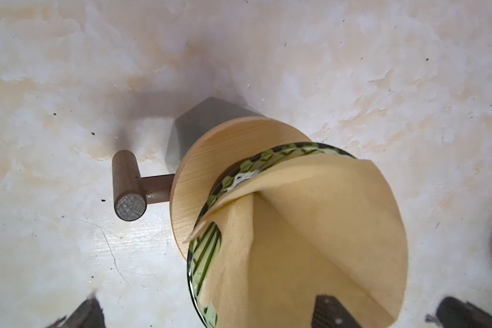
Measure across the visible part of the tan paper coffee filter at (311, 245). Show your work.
Physical size ≈ 9.1 cm
Edge pixels: (194, 301), (396, 206)
Size in pixels = √((396 - 194)² + (301 - 206)²) = 223 px
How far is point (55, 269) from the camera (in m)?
0.283
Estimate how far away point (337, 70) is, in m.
0.302
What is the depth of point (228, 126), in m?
0.179
